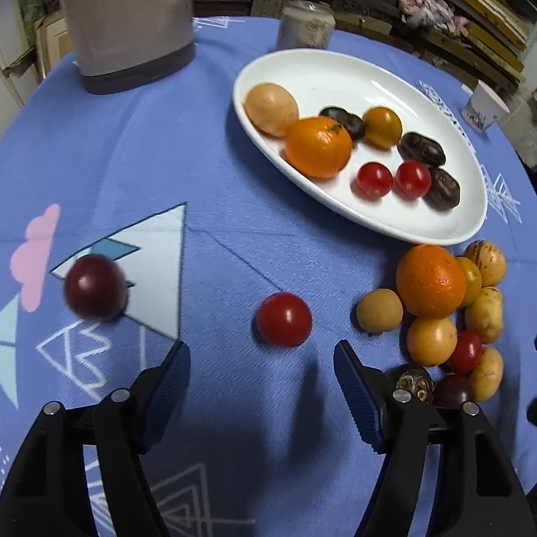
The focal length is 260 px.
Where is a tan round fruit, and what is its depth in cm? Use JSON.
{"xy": [379, 311], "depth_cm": 13.8}
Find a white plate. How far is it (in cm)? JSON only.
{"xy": [321, 79], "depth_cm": 22.1}
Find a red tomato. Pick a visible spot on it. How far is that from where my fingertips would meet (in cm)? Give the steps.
Where the fingertips would meet: pixel (262, 345), depth ≈ 13.1 cm
Red tomato: pixel (283, 321), depth ≈ 12.8 cm
Forward = object depth − fingertip depth = 12.8 − 13.1 = -0.3 cm
Right of the fingertips ≈ 1.1 cm
Down from the fingertips ≈ -1.3 cm
Distance = √(forward² + right² + down²) = √((-0.3)² + 1.1² + (-1.3)²) = 1.7 cm
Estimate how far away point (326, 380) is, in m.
0.146
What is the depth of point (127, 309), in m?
0.144
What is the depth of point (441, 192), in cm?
16.9
